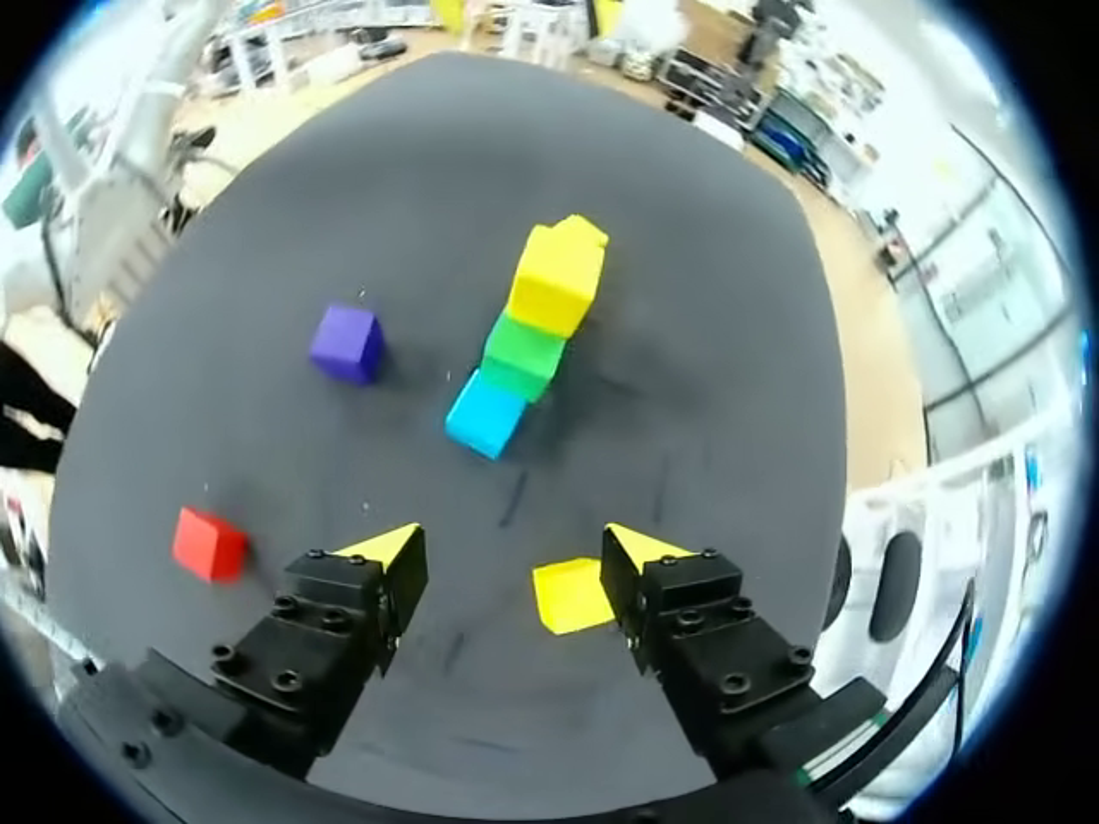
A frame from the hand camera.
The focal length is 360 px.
**Question:** Starting your eye at the yellow cube located at 555,284 in the image and moving it to the purple cube located at 349,344, does your gaze move right or left?
**Answer:** left

**Question:** If paper is unrolled rightward across the image from beyond both, which of the purple cube located at 349,344 or the yellow cube located at 555,284 vanishes under it first?
**Answer:** the purple cube

